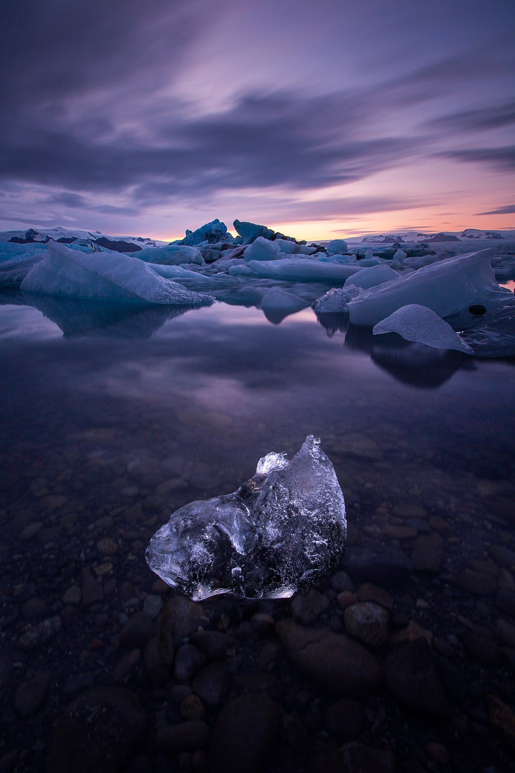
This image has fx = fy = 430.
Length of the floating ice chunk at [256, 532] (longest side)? 38.9 cm
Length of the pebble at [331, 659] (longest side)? 18.6 cm
